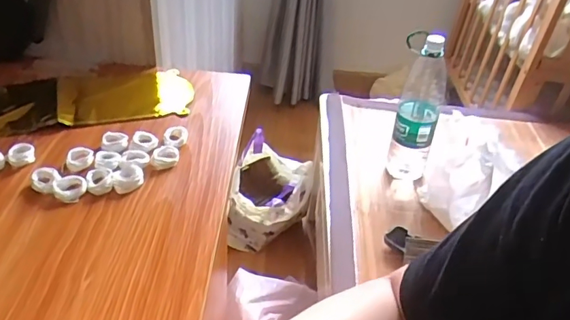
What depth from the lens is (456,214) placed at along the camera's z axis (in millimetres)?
897

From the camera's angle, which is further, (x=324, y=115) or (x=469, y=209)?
(x=324, y=115)

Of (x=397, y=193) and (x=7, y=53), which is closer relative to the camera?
(x=7, y=53)

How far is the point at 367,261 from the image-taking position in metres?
0.88

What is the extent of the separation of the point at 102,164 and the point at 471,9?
1532 mm

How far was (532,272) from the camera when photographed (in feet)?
0.93

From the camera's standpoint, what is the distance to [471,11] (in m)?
1.67

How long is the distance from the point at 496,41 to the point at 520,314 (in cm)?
138.4

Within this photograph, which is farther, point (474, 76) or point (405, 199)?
point (474, 76)

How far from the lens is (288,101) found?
7.316ft

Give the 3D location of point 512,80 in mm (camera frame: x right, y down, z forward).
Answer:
(648, -227, 1386)

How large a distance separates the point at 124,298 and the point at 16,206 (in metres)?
0.15

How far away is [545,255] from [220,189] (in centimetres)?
33.2

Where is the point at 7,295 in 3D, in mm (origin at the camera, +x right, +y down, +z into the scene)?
(-220, 108, 376)

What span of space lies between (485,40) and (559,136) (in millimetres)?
463

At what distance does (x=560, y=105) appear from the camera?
1.31 m

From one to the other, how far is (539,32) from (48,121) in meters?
1.21

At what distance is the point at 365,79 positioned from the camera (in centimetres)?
224.1

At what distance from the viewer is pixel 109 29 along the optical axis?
702 mm

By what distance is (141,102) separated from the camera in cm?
69.5

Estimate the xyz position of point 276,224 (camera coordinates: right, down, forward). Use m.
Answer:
(-0.024, 0.181, 1.348)

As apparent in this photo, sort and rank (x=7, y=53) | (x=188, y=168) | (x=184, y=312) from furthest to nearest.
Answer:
1. (x=7, y=53)
2. (x=188, y=168)
3. (x=184, y=312)

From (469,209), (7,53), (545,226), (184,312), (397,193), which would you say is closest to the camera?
(545,226)
